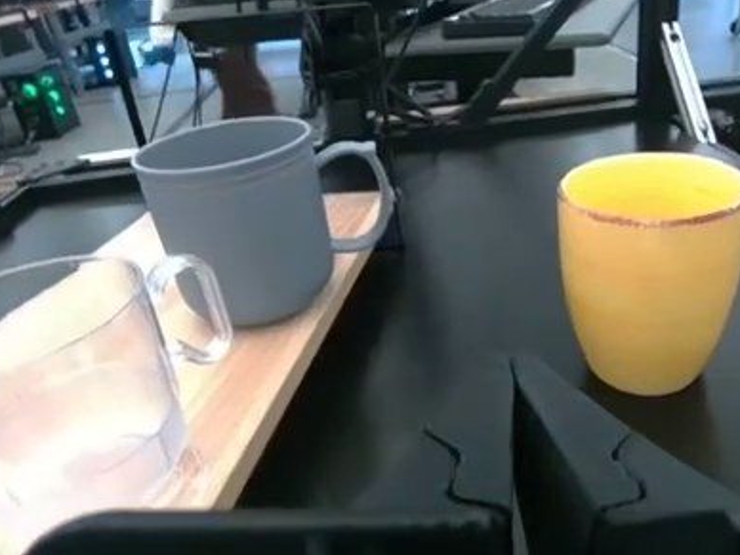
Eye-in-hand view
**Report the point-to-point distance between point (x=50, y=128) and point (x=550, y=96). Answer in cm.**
497.0 centimetres

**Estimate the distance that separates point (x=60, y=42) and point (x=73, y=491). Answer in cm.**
580.7 centimetres

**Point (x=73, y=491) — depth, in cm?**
20.1 centimetres

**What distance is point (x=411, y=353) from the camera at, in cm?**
37.5 centimetres

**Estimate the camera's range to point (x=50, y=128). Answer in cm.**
494.3 centimetres

